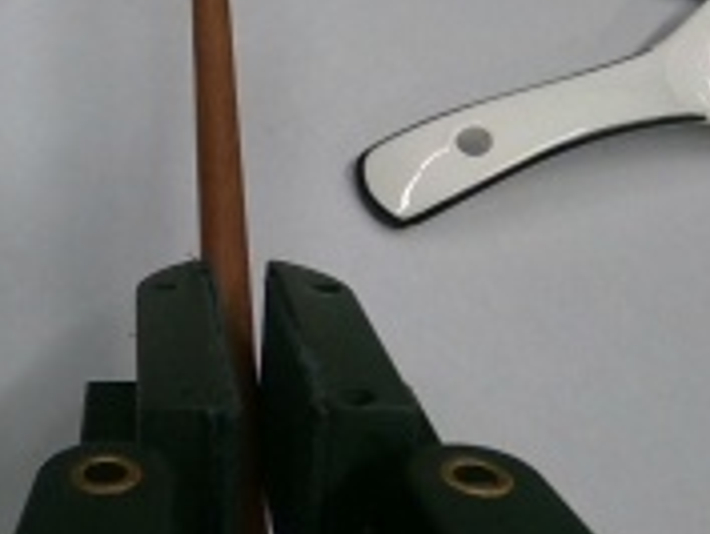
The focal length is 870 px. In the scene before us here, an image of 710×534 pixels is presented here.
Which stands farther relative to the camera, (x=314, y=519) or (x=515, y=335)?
(x=515, y=335)

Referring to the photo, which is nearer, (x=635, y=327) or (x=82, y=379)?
(x=82, y=379)

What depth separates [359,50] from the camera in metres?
0.184

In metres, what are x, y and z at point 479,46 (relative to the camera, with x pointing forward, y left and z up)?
(0.194, -0.025, 0.047)

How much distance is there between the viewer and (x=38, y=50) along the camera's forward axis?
0.160m

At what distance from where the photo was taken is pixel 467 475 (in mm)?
75

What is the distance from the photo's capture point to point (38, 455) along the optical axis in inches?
4.78

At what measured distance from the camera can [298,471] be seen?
0.082 metres

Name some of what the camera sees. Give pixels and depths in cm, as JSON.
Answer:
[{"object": "brown chopstick", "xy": [218, 82], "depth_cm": 13.7}]

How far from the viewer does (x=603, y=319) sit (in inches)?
6.52

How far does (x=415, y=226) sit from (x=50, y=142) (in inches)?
2.68

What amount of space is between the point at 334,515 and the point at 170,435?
16mm

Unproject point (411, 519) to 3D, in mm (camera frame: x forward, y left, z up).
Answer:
(72, -4, -20)

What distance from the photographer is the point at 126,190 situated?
15.0cm

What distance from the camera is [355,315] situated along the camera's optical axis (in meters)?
0.094

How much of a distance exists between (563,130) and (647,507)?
66 mm

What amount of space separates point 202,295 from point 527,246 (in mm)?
87

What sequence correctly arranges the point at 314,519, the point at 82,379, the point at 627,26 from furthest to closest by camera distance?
the point at 627,26 > the point at 82,379 > the point at 314,519
